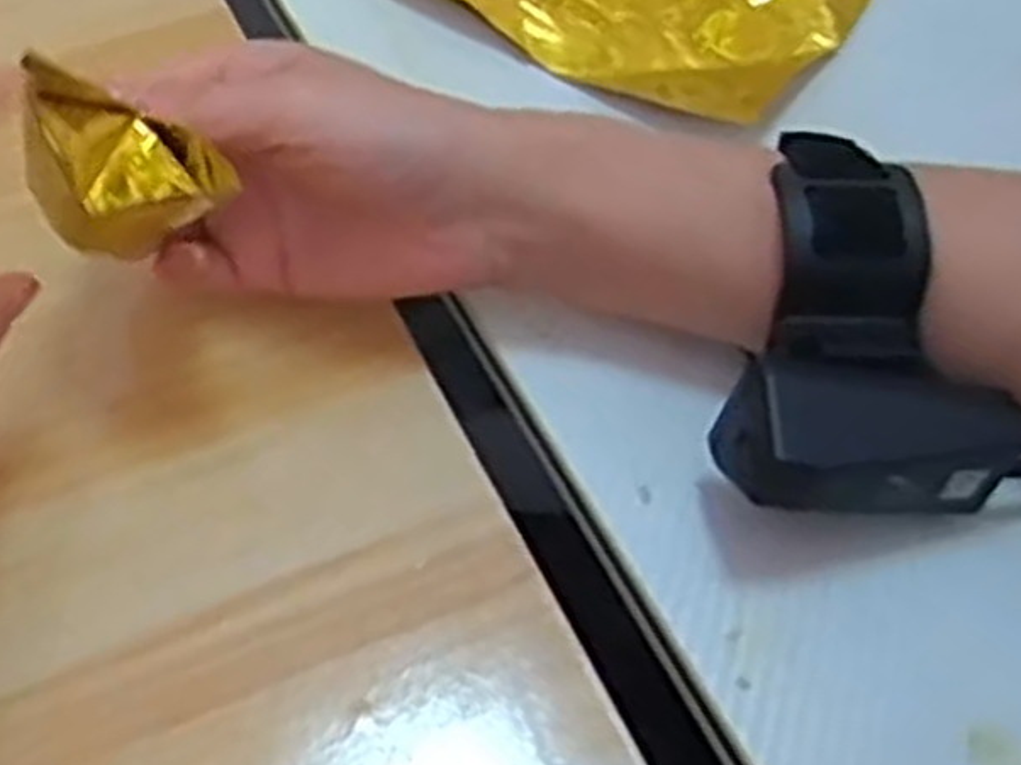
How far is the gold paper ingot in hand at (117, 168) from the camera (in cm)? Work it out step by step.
Edge pixels: (22, 73), (239, 186)
Physical span: about 6.1 cm
Span in the image = sqrt((239 - 22)^2 + (186 - 73)^2) = 245 px
Focal length: about 1360 px
Distance = focal length * physical span / span in the image = 1360 * 6.1 / 245 = 33.9 cm
